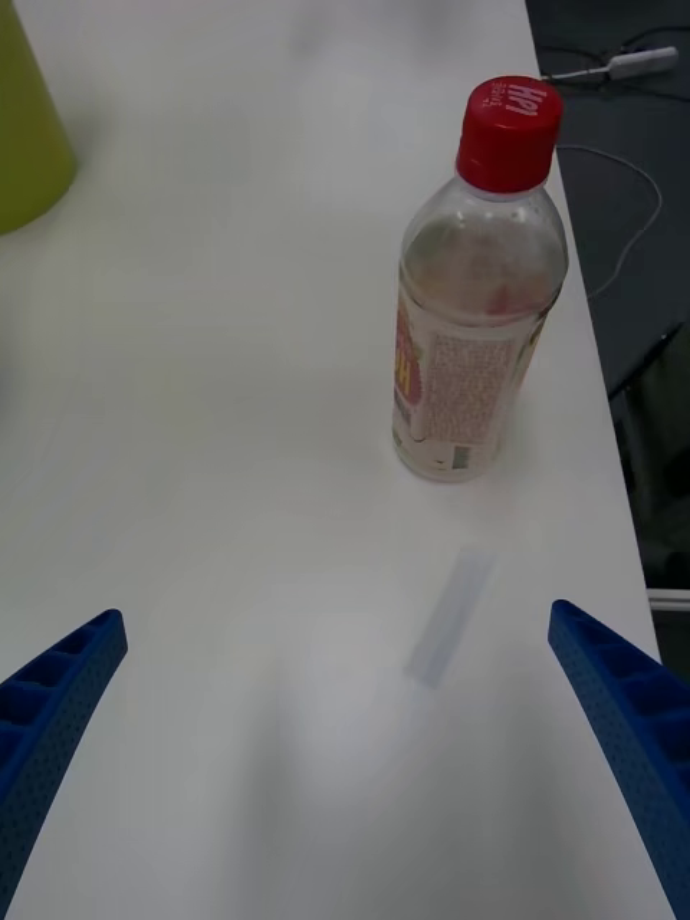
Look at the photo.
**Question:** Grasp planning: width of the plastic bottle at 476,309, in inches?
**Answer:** About 2.5 in across.

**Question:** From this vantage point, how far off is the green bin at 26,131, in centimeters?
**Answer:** It's roughly 43.7 cm from the lens.

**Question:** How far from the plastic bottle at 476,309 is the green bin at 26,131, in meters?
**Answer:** Around 0.421 m, point to point.

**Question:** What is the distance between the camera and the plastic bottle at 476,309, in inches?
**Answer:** The plastic bottle at 476,309 sits about 8.6 in away.

